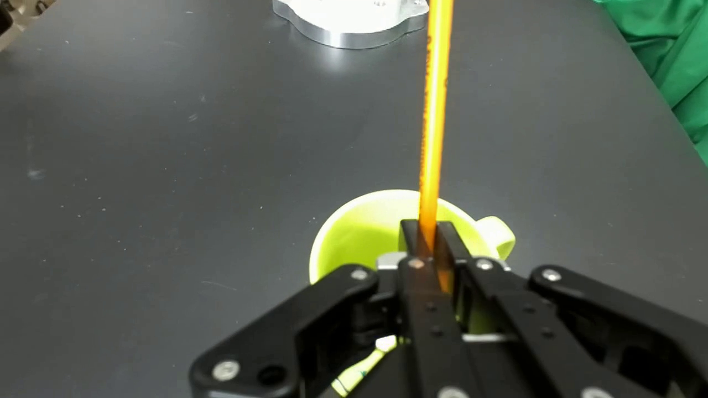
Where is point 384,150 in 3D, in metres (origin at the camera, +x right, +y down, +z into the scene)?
(0.026, -0.045, 0.358)

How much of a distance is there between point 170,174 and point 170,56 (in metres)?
0.170

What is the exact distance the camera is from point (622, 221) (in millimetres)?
326

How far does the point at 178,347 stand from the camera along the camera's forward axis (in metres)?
0.242

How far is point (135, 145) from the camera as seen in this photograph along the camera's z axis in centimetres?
34.3

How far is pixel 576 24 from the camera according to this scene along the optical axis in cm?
52.8

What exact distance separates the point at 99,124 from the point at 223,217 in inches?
6.24

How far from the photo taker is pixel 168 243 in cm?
28.6

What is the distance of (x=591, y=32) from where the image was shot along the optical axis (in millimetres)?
518

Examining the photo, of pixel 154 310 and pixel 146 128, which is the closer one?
pixel 154 310

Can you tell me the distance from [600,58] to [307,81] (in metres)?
0.348

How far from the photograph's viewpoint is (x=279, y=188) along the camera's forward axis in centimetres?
32.4

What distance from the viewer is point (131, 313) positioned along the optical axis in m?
0.254

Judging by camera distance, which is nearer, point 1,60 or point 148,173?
point 148,173

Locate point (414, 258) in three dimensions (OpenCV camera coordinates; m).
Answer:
(0.019, 0.018, 0.130)

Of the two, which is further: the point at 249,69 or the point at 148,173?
the point at 249,69

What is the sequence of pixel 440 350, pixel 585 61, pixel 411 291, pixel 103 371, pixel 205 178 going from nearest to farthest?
1. pixel 440 350
2. pixel 411 291
3. pixel 103 371
4. pixel 205 178
5. pixel 585 61

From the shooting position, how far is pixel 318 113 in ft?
1.262

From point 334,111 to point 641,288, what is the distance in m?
0.285

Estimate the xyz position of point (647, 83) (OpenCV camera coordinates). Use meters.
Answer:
(0.326, -0.132, 0.454)

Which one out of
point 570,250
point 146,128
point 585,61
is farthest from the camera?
point 585,61

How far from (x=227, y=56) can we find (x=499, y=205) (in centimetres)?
31.6

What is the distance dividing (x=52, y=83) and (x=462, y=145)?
0.393 m
